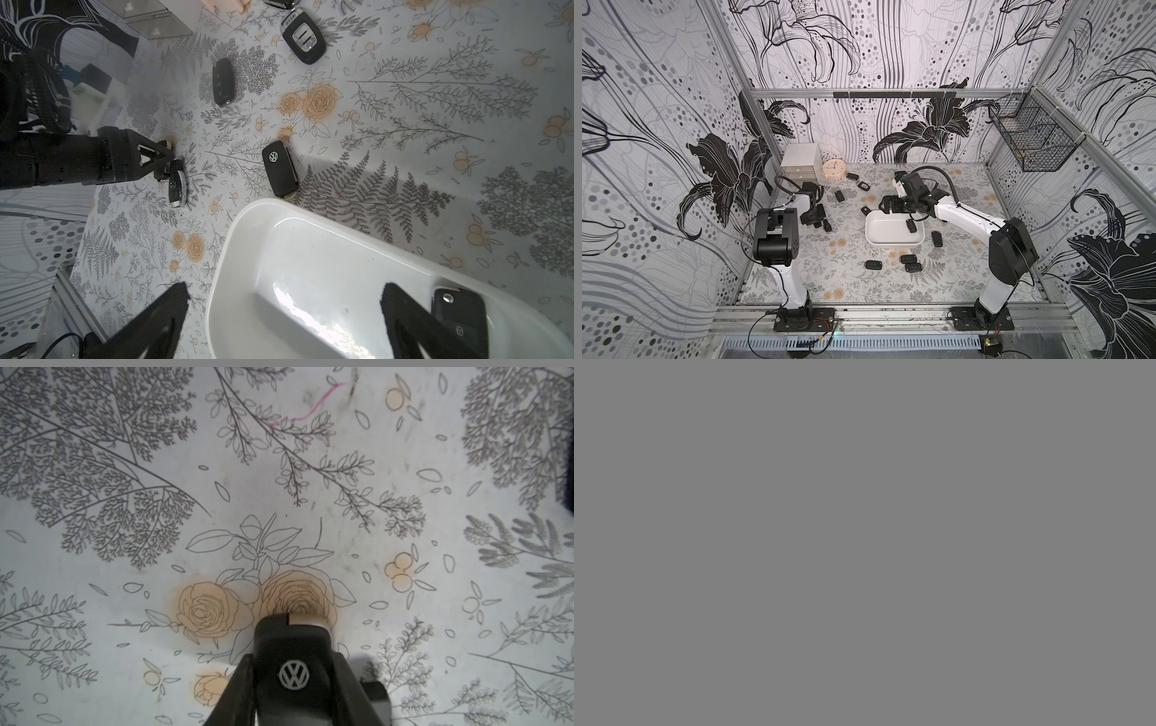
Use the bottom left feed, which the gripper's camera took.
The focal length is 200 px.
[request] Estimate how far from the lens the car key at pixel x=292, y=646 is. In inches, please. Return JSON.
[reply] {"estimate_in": 3.1}
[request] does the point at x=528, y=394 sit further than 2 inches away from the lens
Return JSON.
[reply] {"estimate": true}
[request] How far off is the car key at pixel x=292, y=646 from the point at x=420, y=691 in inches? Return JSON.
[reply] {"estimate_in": 3.2}
